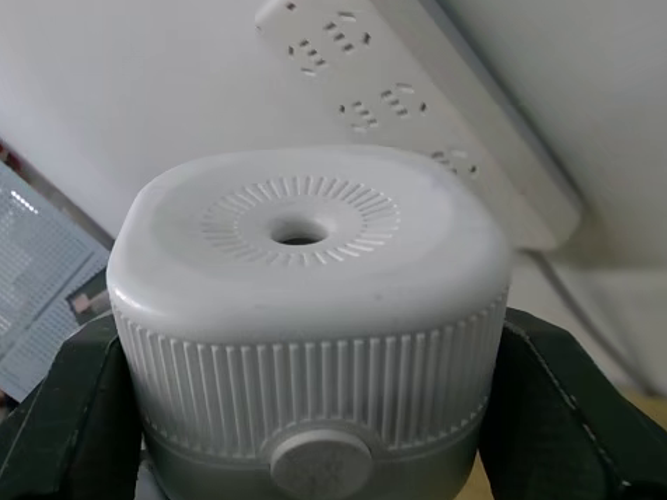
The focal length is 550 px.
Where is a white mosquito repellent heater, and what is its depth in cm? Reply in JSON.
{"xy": [308, 296], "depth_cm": 6.4}
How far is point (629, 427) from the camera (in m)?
0.06
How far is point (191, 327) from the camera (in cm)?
6.4
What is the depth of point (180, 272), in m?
0.07
